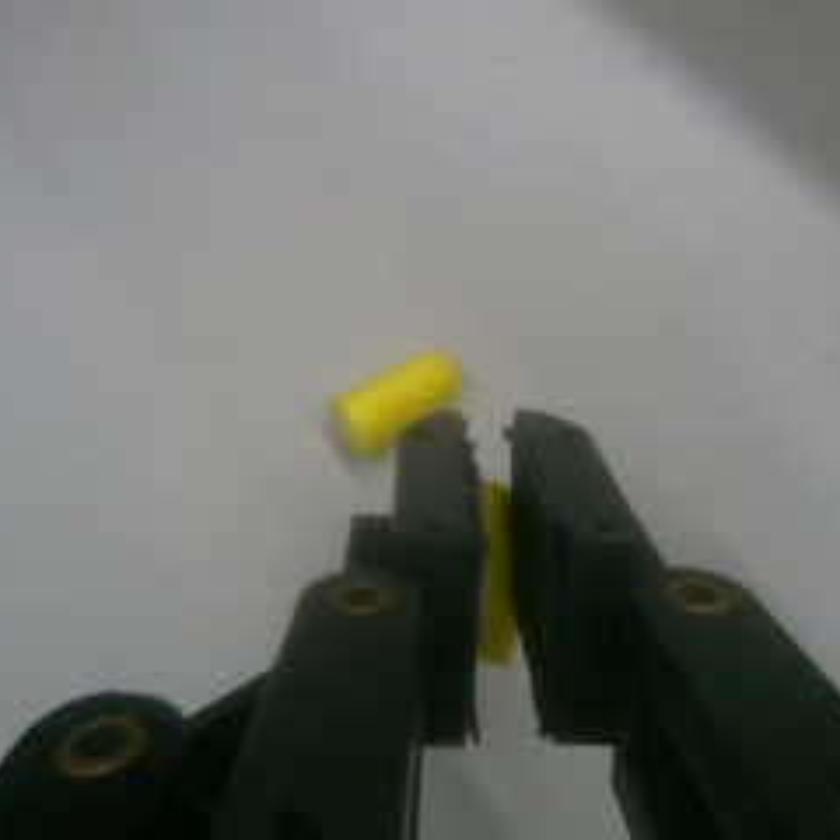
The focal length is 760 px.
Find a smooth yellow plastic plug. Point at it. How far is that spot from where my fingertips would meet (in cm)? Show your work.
Where the fingertips would meet: pixel (478, 464), depth ≈ 11.2 cm
Smooth yellow plastic plug: pixel (411, 390), depth ≈ 13.9 cm
Ahead = object depth - fingertip depth = 13.9 - 11.2 = 2.7 cm
Right of the fingertips ≈ -1.0 cm
Down from the fingertips ≈ -1.2 cm
Straight-line distance = √(ahead² + right² + down²) = √(2.7² + (-1.0)² + (-1.2)²) = 3.1 cm
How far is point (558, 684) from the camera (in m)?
0.077
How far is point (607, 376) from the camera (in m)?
0.152
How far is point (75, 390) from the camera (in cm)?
15.2
